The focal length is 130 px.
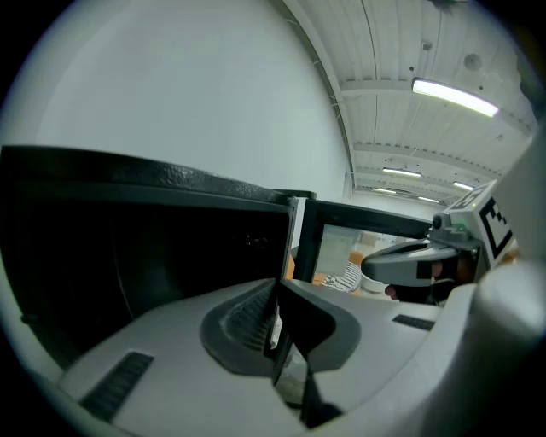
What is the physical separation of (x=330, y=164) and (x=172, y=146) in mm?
1998

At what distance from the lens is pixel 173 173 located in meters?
0.08

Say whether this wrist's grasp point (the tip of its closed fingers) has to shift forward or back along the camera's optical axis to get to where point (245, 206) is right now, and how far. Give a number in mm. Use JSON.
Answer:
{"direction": "forward", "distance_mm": 49}

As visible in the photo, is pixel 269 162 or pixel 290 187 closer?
pixel 269 162

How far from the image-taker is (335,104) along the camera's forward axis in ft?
4.85

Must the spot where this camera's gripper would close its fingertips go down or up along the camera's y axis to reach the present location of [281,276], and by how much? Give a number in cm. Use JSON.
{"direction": "down", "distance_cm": 8.2}

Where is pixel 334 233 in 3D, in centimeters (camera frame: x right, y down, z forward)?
(12.4, 3.3, 24.6)

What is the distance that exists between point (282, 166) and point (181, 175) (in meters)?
0.80

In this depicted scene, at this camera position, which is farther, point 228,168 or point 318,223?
point 228,168

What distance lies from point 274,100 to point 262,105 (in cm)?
13.6

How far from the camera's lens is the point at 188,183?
3.78 inches

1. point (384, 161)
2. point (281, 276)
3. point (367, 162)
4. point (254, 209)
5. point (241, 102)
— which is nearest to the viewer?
point (254, 209)

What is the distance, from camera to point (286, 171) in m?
0.86

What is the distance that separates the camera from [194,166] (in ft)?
1.27

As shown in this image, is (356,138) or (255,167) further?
(356,138)

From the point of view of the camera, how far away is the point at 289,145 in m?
0.84

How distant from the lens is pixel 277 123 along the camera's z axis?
2.251 ft

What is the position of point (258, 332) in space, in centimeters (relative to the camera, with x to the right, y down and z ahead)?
(-1.1, 8.8, 7.9)

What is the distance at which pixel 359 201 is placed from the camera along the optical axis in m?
4.89

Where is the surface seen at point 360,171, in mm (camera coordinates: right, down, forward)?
(3096, -1616, 3950)

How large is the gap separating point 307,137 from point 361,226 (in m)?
1.11

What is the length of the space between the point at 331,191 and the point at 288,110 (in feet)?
5.50

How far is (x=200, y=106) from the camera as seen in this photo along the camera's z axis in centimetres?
33.3

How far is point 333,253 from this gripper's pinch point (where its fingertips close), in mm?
186

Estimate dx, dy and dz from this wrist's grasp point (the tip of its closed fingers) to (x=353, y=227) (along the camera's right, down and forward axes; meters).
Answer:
(0.145, -0.034, 0.114)

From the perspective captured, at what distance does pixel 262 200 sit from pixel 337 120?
275.7cm

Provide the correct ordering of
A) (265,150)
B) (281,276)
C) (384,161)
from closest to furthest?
(281,276)
(265,150)
(384,161)
